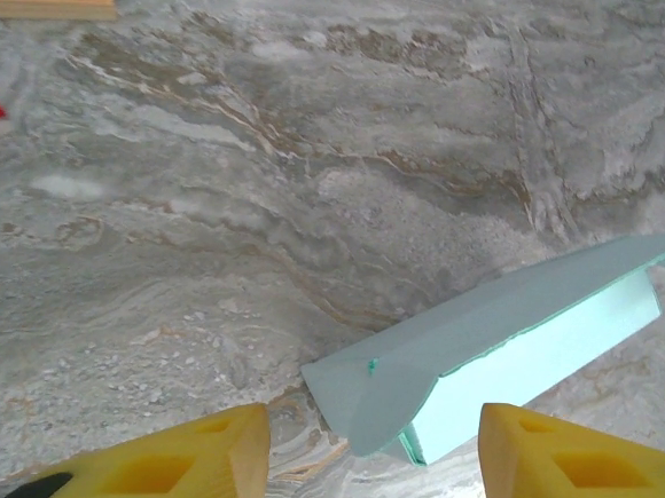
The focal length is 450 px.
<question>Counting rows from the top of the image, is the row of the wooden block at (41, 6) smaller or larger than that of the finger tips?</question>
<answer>The row number is smaller for the wooden block at (41, 6).</answer>
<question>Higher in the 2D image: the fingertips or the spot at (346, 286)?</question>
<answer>In the 2D image, the spot at (346, 286) appears higher than the fingertips.</answer>
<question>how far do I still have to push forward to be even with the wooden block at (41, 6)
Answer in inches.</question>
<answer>8.4 inches more.</answer>
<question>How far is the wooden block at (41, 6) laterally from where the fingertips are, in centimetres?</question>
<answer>Estimate: 18.3 centimetres left.</answer>
